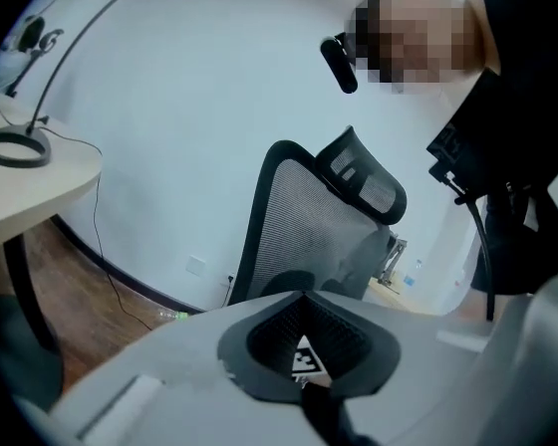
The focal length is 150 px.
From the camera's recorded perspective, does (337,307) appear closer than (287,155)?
Yes

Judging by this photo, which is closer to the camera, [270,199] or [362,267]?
[270,199]

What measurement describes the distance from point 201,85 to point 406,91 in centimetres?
138.4

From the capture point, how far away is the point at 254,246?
0.886ft

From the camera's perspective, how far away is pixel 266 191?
0.913 feet

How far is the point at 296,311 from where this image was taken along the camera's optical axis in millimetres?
97

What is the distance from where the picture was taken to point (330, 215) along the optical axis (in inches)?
13.76

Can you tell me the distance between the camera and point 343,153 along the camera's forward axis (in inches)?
12.06

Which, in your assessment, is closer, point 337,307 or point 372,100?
point 337,307

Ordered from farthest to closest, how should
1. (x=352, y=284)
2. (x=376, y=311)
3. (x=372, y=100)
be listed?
1. (x=372, y=100)
2. (x=352, y=284)
3. (x=376, y=311)

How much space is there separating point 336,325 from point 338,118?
3.079 feet

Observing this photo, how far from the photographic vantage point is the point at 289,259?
0.314 m

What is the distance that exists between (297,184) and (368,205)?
0.756ft

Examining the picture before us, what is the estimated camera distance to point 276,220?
11.55 inches

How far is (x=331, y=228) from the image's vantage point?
1.155 ft

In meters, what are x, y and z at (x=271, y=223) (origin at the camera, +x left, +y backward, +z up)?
(0.014, -0.289, -0.001)

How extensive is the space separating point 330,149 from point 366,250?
1.060ft

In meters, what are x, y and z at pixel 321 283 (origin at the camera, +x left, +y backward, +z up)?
(-0.104, -0.359, -0.154)

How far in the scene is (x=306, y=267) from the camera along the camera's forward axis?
1.096ft

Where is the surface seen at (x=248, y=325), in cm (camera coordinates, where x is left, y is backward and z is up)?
(1.6, -6.8, -5.1)

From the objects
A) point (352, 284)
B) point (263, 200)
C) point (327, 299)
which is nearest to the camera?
point (327, 299)

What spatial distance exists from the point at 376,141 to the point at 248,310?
41.57 inches

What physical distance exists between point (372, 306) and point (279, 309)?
5.6 cm
